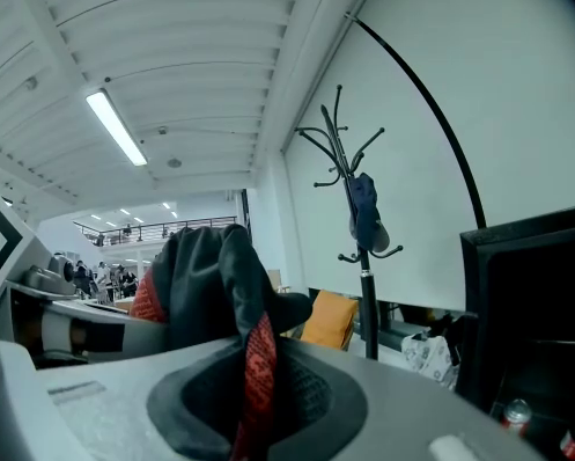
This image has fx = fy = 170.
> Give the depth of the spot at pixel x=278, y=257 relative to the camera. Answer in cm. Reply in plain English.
The camera is separated from the spot at pixel x=278, y=257 by 239.1 centimeters.
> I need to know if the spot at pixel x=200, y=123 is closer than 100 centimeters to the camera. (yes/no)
no
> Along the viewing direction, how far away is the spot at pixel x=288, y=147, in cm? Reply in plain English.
Measured from the camera, the spot at pixel x=288, y=147 is 223.0 centimeters away.
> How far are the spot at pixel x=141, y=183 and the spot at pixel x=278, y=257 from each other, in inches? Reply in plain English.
The estimated distance from the spot at pixel x=278, y=257 to the spot at pixel x=141, y=183 is 114.3 inches.
